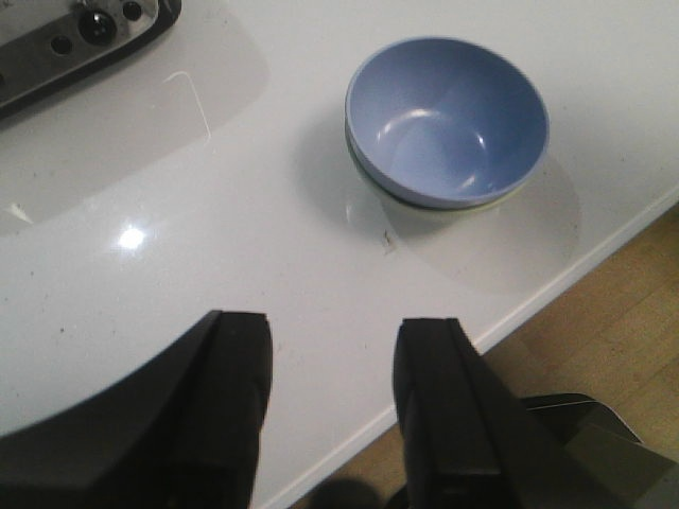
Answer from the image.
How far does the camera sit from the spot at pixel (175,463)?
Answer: ~7.5 cm
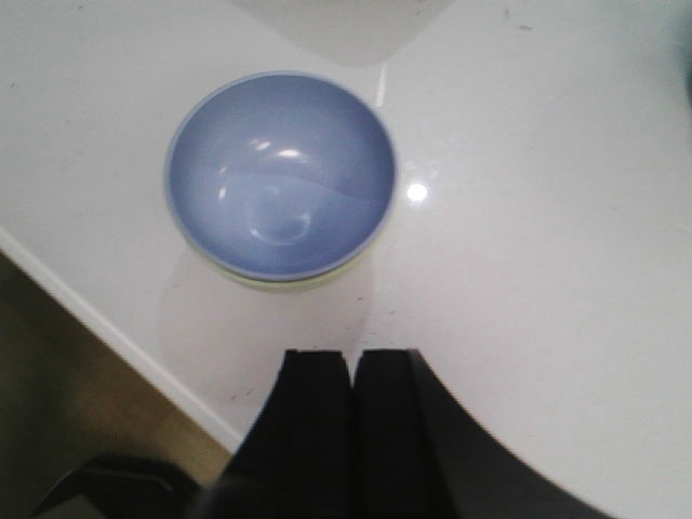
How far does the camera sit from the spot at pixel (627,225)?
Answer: ~38.1 cm
